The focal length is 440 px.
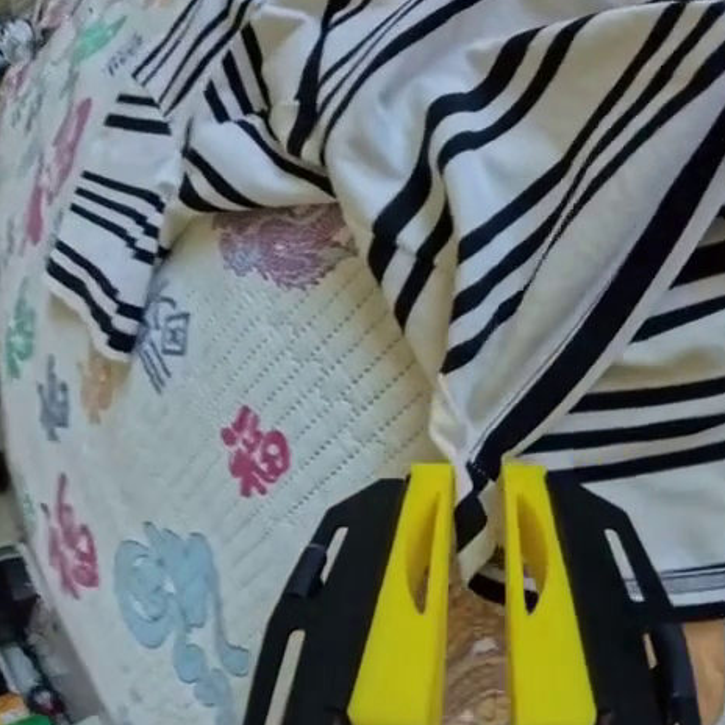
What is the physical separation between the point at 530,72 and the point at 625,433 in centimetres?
14.7

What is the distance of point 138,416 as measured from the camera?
272 mm

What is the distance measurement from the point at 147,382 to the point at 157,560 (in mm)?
113

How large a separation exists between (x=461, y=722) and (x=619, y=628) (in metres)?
0.154

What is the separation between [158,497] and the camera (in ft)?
0.849

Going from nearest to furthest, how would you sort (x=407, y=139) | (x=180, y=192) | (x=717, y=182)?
(x=717, y=182), (x=407, y=139), (x=180, y=192)

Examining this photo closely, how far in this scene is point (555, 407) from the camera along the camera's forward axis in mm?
139

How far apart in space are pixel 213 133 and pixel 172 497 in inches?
8.04

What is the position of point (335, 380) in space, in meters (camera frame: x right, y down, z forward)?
(-0.012, 0.008, 0.200)

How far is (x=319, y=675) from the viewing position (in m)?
0.061

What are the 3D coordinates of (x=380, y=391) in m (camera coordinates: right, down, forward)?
(0.008, 0.012, 0.189)

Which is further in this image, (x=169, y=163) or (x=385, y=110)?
(x=169, y=163)

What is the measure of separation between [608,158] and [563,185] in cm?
2.0

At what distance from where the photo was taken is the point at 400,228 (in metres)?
0.167

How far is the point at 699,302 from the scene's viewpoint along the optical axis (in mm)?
120

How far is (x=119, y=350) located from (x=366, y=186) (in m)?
0.185

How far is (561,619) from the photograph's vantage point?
0.062 metres

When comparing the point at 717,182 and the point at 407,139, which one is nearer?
the point at 717,182

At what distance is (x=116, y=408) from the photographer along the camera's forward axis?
0.940ft

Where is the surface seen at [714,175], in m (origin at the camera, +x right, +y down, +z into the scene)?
(0.106, -0.068, 0.105)

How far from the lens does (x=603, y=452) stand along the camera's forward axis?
0.135 meters

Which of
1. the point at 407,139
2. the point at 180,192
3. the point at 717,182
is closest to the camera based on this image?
the point at 717,182
